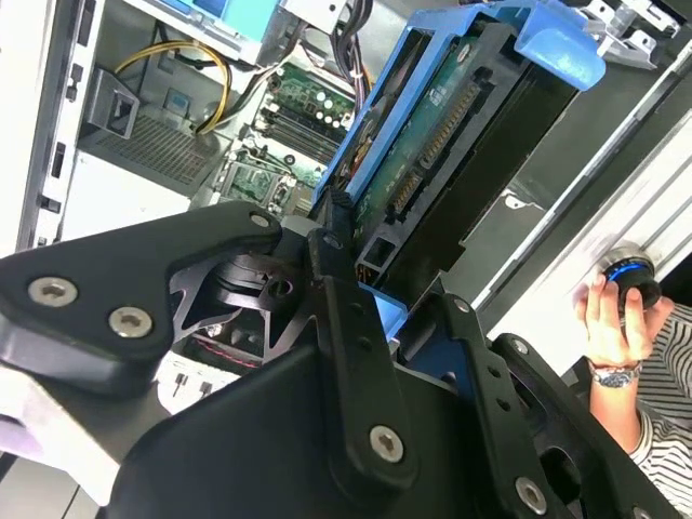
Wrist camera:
- Is the spot at 611,60 nearer to the camera than the spot at 374,62, or the other way round?
= spot at 611,60
- Range to the spot at 168,130? Report lengths in inches. Digits only.
= 15
- The spot at 189,63 — depth? Report lengths in inches. Digits only.
= 16
